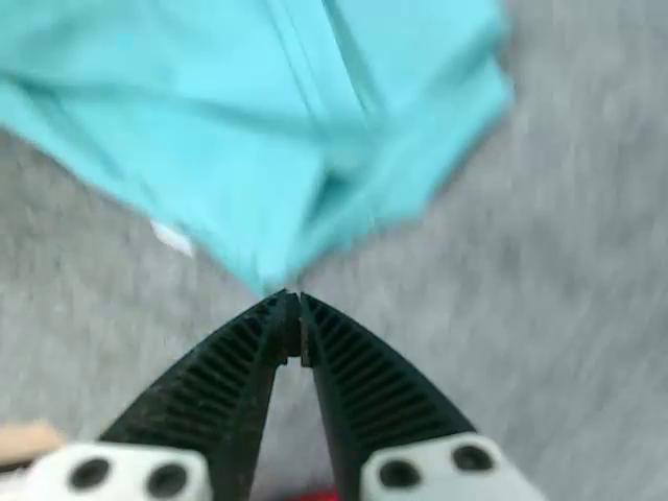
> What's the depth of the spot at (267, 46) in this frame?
180 millimetres.
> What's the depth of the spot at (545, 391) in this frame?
247 millimetres.
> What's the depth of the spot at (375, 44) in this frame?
180 millimetres.
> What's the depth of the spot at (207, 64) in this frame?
182 millimetres.
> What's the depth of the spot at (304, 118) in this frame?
190 millimetres.
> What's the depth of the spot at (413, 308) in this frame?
225 millimetres.
